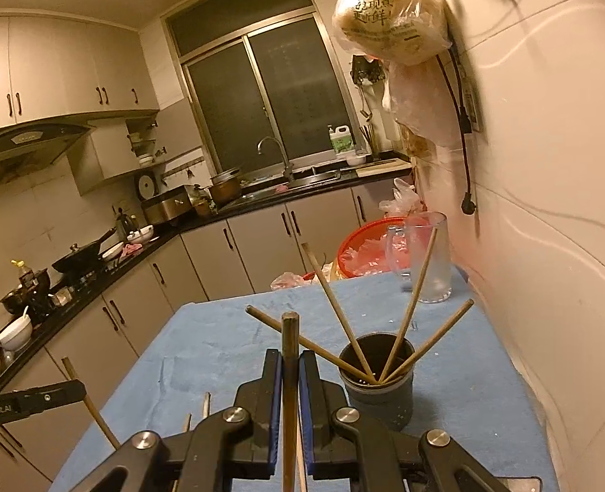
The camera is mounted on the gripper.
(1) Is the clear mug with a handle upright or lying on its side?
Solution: Upright
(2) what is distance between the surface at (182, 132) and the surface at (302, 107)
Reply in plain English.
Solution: In the real scene, the surface at (182, 132) and the surface at (302, 107) are separated by 93 centimeters, point to point.
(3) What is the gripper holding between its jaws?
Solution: A wooden stick
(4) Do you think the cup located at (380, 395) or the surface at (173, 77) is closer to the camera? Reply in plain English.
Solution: Comparing the cup located at (380, 395) with the surface at (173, 77), the nearer to the camera is the cup located at (380, 395).
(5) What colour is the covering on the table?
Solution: The table covering is blue.
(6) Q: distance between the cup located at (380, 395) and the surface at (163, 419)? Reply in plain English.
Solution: The straight-line distance between the cup located at (380, 395) and the surface at (163, 419) is 35 centimeters.
